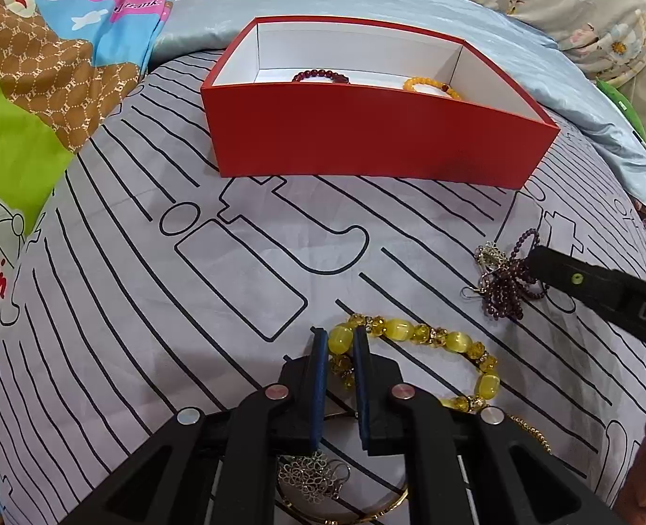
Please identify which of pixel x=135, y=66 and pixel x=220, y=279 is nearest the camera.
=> pixel x=220, y=279
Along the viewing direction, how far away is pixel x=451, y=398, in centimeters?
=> 11.8cm
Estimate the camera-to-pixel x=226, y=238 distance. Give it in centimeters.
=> 15.3cm
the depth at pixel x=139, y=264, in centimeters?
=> 14.0cm
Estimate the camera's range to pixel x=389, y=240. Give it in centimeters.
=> 15.8cm
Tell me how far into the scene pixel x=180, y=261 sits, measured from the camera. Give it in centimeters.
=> 14.3cm
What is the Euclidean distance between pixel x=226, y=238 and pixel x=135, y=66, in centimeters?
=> 32.7cm
